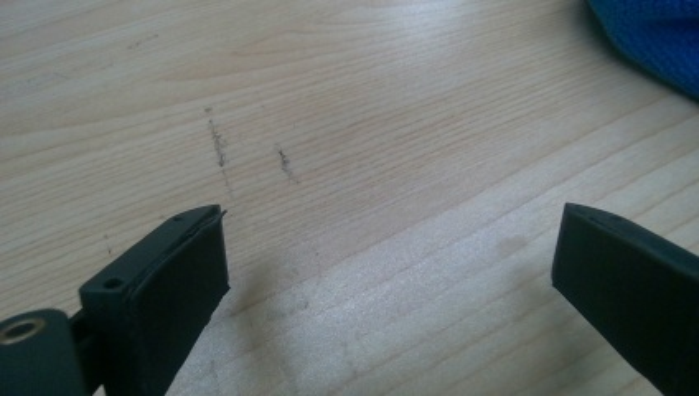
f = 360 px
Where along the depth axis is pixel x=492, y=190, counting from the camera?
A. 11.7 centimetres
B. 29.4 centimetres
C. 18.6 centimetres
A
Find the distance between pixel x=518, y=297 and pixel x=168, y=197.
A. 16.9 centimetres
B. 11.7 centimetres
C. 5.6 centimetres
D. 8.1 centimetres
B
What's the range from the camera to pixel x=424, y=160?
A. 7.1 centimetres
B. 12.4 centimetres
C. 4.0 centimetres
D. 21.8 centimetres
B
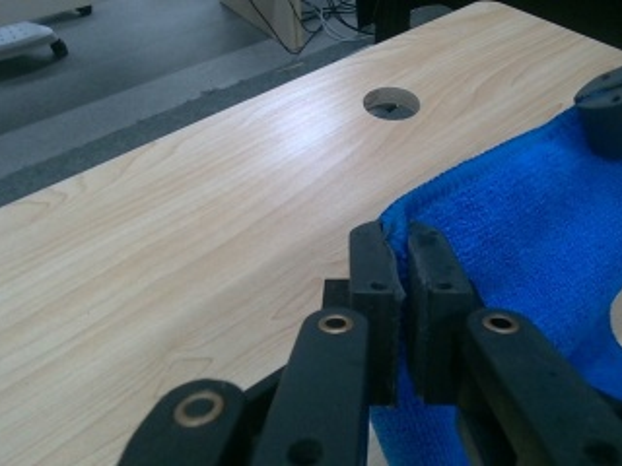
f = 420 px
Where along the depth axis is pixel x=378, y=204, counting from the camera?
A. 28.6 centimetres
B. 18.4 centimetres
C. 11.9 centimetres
A
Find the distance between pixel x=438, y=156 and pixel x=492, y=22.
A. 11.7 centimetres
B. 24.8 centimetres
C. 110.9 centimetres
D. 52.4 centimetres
B
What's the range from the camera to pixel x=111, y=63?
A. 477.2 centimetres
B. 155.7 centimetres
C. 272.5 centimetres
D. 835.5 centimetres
B
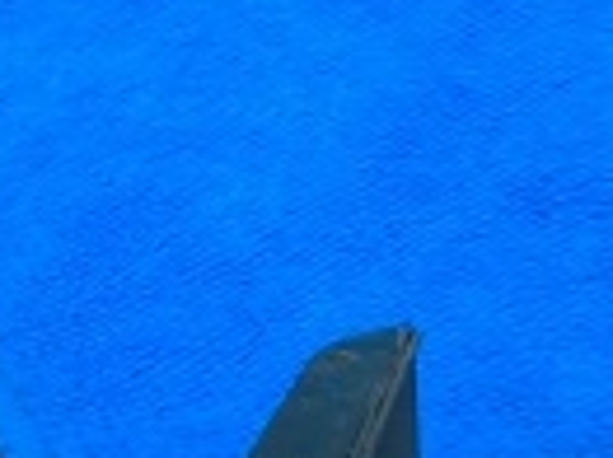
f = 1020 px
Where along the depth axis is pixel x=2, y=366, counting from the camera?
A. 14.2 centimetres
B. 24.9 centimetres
A
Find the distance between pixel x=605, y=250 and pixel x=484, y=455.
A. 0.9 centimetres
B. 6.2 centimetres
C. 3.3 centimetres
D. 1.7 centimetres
C
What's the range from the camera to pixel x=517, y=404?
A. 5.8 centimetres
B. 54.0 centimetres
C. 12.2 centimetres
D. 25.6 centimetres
C
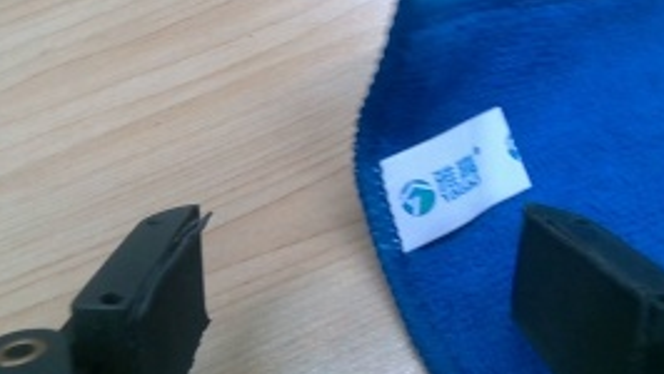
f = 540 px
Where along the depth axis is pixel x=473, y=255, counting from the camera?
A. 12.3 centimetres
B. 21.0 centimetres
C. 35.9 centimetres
A
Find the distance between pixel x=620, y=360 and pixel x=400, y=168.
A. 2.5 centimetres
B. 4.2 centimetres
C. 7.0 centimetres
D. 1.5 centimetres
C
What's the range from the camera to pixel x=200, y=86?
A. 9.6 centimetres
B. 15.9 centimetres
B
